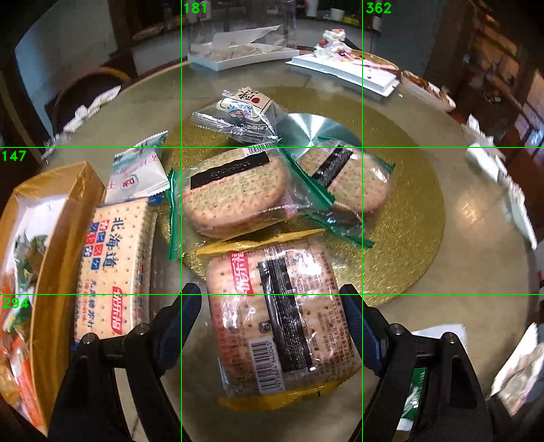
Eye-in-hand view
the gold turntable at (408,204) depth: 154 millimetres
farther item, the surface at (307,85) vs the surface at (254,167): the surface at (307,85)
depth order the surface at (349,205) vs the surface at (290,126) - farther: the surface at (290,126)
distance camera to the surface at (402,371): 48 millimetres
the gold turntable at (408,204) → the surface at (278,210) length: 124 millimetres
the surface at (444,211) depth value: 150 millimetres
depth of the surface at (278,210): 114 millimetres
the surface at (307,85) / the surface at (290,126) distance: 169 millimetres
